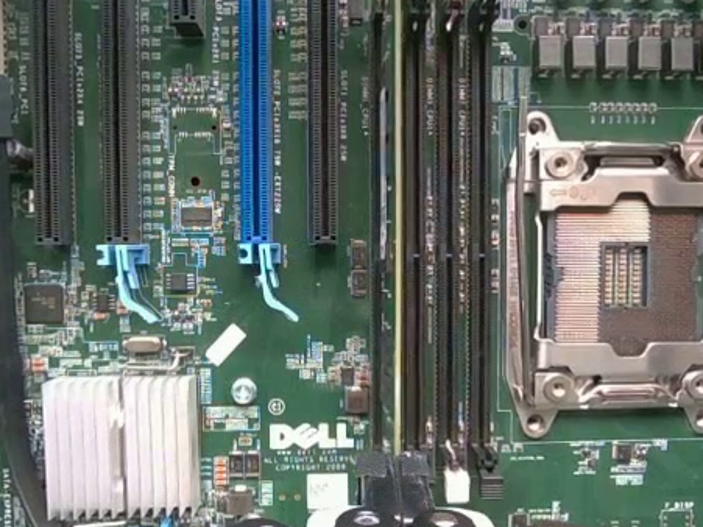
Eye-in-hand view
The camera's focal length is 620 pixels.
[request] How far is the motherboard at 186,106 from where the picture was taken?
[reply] 19.1 cm
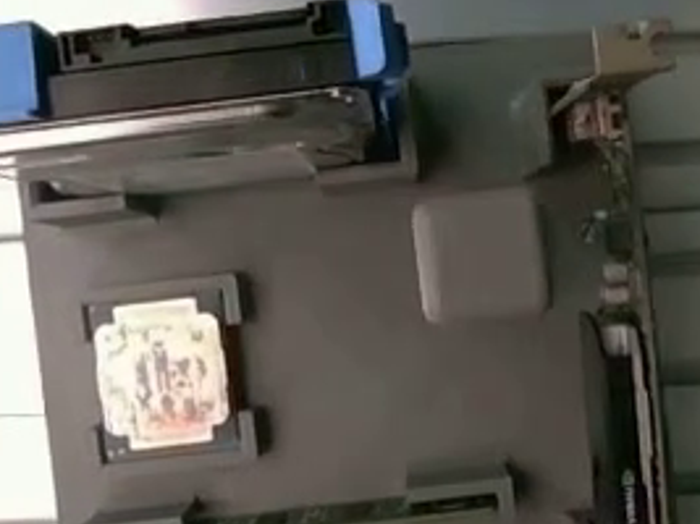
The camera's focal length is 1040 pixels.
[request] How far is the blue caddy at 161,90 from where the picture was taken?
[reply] 22.0 cm
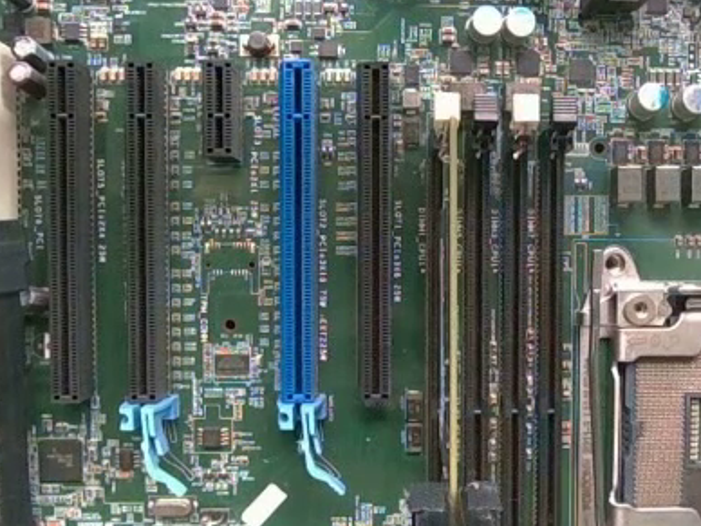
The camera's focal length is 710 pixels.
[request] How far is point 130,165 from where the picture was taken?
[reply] 19.8 cm
